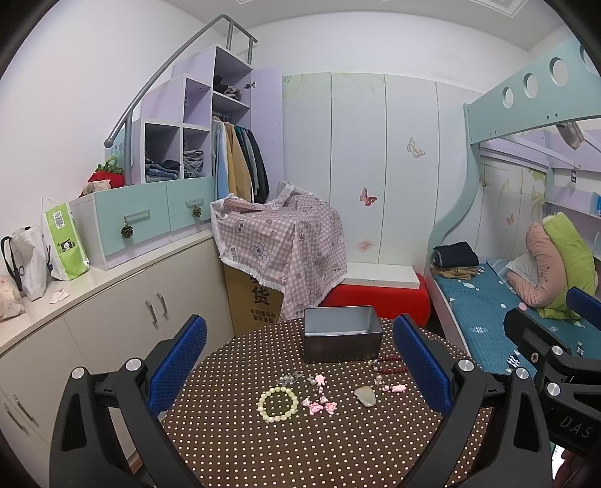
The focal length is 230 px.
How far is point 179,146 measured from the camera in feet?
3.16

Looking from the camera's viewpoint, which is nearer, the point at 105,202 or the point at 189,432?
the point at 189,432

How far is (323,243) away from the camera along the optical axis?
4.389 ft

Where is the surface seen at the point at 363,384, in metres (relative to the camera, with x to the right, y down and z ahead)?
(0.106, 0.229, 0.343)

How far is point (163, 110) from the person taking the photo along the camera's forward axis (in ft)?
3.05

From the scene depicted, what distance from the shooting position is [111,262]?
2.202 feet

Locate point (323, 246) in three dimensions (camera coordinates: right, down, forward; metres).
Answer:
(0.129, -0.033, 1.335)

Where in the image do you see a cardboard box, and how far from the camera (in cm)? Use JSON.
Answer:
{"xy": [250, 303], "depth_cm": 126.2}

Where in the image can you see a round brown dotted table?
(263, 451)

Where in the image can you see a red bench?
(376, 300)

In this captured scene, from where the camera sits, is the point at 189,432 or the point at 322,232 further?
the point at 322,232

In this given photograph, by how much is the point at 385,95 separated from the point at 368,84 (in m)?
0.16

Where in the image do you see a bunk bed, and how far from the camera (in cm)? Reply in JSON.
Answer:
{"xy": [488, 300], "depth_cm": 100.2}

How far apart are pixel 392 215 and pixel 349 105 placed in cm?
87.8

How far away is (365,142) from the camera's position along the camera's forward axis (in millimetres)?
1496

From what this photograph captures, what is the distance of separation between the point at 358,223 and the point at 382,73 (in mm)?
1214

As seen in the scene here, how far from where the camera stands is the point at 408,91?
127.2 centimetres

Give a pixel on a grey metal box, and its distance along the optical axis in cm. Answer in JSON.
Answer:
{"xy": [341, 338], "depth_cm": 38.3}

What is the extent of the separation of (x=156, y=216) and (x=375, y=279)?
1.32 metres

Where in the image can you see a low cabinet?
(94,330)

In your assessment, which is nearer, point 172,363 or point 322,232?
point 172,363

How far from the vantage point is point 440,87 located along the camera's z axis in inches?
46.29

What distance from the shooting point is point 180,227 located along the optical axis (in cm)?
103.8
